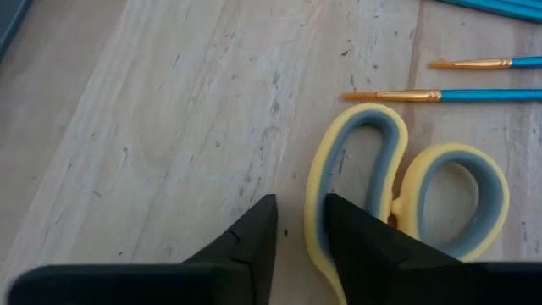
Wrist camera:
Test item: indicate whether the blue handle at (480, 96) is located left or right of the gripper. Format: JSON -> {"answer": "right"}
